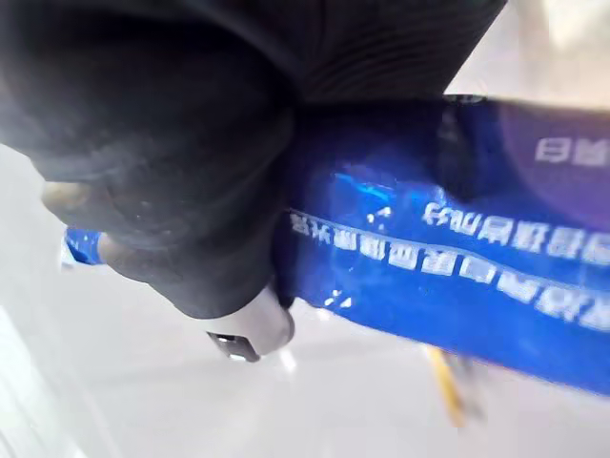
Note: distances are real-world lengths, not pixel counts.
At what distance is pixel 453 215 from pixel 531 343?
46 mm

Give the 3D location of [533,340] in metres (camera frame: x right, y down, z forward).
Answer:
(0.066, 0.028, 0.079)

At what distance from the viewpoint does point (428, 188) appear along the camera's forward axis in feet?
0.217

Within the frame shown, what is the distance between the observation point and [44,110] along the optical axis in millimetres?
47

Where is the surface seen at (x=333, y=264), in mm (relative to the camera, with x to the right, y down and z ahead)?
(11, 8, 90)

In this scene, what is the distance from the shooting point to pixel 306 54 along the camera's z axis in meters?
0.066

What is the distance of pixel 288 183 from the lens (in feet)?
0.274

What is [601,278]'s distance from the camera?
0.068m

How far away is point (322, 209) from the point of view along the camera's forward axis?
86 millimetres

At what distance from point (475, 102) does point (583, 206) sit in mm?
34

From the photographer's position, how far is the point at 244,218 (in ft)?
0.244

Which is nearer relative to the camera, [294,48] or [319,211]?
[294,48]

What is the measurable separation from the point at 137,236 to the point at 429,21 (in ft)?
0.291

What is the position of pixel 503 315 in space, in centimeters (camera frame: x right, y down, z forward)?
(5.8, 2.1, 8.1)

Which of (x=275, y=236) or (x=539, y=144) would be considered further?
(x=275, y=236)

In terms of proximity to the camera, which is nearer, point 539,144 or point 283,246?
point 539,144

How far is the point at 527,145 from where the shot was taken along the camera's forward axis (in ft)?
0.207

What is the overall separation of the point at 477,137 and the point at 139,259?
0.085 m

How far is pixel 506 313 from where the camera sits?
8.0cm

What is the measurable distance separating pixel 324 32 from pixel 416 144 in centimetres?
3.3
